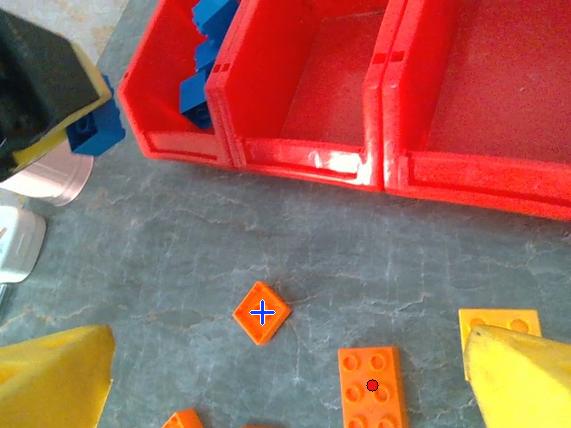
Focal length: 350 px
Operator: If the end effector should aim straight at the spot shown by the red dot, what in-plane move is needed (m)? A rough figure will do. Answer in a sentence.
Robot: Move 0.05 m right and 0.10 m down.
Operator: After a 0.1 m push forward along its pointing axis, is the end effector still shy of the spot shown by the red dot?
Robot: Nope.
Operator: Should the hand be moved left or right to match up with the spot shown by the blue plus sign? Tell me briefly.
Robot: The spot shown by the blue plus sign? left.
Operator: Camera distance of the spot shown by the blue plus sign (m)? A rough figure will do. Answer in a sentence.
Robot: I'd say 0.25 m.
